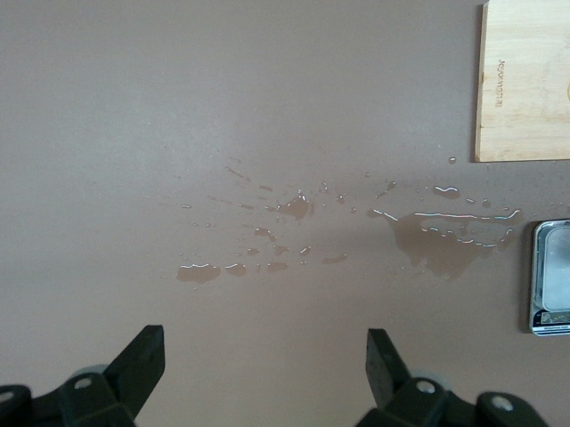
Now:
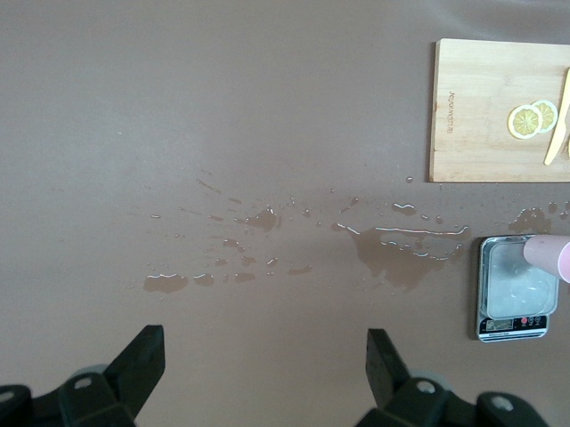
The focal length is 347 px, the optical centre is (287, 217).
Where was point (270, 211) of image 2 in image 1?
[302, 198]
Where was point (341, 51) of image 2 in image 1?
[375, 22]
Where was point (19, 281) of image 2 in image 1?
[61, 272]
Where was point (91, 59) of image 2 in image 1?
[117, 48]
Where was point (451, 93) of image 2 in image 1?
[501, 62]
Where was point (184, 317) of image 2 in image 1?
[218, 306]
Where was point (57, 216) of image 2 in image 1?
[92, 208]
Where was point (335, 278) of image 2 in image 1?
[372, 267]
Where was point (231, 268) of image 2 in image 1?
[263, 257]
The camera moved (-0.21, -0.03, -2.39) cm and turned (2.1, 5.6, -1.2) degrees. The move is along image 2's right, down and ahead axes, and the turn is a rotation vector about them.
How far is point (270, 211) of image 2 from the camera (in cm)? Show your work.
In image 1: (302, 198)
Lens distortion: small
Without the rotation = (302, 198) rotated by (-2.1, -5.6, 1.2) degrees = (268, 211)
Shift in x = 268 - 270 = -2 px, too small to triangulate
Depth ≈ 59.4 cm
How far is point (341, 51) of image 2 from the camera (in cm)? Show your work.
In image 1: (375, 22)
Lens distortion: small
Without the rotation = (375, 22) rotated by (-2.1, -5.6, 1.2) degrees = (342, 44)
Shift in y = 44 - 51 = -7 px, too small to triangulate
Depth ≈ 57.2 cm
